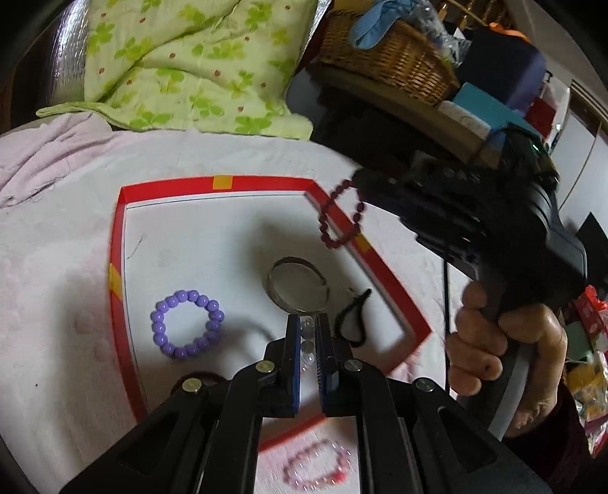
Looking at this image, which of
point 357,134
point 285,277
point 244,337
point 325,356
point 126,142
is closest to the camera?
point 325,356

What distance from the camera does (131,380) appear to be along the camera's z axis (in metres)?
0.102

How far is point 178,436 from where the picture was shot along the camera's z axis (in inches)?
1.61

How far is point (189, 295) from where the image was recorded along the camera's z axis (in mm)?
168

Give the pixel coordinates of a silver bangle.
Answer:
(296, 283)

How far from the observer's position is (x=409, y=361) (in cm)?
21.1

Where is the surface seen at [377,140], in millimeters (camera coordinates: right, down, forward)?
(302, -496, 836)

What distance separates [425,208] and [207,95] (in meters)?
0.644

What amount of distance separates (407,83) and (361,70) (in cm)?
13.3

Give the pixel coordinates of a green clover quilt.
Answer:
(190,65)

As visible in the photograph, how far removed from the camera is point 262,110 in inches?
22.97

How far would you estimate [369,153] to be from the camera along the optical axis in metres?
0.849

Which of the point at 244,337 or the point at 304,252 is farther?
the point at 304,252

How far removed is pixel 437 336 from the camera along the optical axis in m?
0.255

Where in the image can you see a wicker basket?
(388, 57)

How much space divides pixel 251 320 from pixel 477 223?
0.584 feet

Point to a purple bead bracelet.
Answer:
(186, 329)

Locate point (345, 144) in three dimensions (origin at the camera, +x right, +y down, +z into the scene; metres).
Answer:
(0.191, -0.532, 0.959)

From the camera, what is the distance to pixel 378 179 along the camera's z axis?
16.3cm

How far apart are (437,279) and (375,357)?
22.6cm

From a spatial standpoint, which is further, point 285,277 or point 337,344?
point 285,277
